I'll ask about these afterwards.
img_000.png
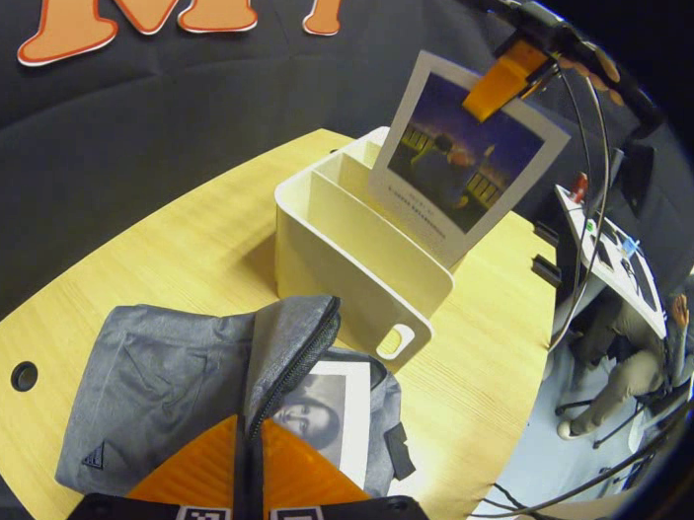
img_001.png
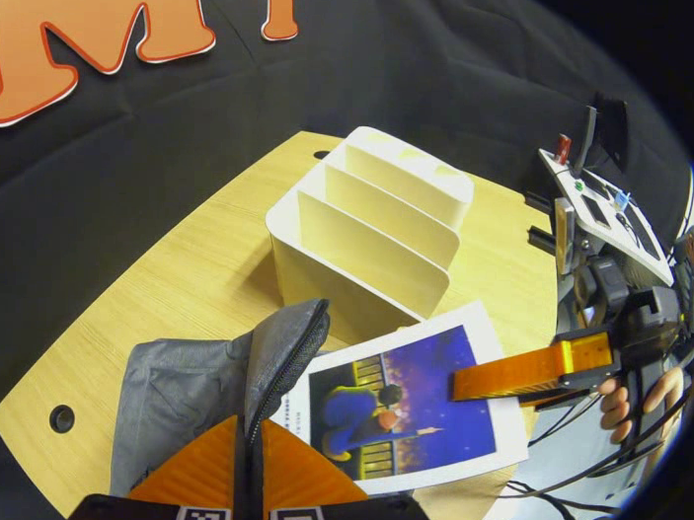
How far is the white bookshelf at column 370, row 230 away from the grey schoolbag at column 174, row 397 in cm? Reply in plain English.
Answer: My estimate is 35.9 cm.
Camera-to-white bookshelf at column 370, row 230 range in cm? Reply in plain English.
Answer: 40.8 cm from the camera.
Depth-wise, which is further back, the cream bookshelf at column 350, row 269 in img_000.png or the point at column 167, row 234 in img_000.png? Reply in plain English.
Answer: The point at column 167, row 234 in img_000.png is the more distant one.
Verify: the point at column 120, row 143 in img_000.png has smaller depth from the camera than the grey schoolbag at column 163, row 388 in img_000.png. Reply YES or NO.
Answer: NO
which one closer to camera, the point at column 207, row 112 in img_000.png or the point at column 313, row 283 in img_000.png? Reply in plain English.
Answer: Should be the point at column 313, row 283 in img_000.png.
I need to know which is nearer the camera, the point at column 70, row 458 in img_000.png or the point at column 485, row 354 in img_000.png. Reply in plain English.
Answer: The point at column 70, row 458 in img_000.png.
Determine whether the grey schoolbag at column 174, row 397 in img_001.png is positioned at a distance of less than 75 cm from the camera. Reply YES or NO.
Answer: YES
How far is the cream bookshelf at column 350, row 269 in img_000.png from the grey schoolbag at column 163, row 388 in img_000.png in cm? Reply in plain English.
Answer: About 27.1 cm, straight-line.
